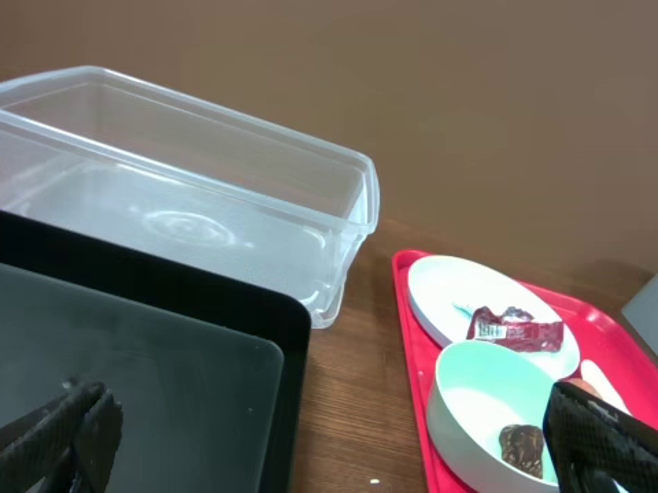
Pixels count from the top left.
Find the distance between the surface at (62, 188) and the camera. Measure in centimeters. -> 33.8 cm from the camera.
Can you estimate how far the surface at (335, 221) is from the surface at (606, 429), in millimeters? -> Best guess: 264 mm.
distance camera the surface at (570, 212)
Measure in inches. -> 24.2 in.
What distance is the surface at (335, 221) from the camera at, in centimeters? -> Around 32.9 cm.
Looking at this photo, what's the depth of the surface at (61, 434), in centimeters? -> I'd estimate 7.6 cm.
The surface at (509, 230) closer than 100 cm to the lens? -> Yes.
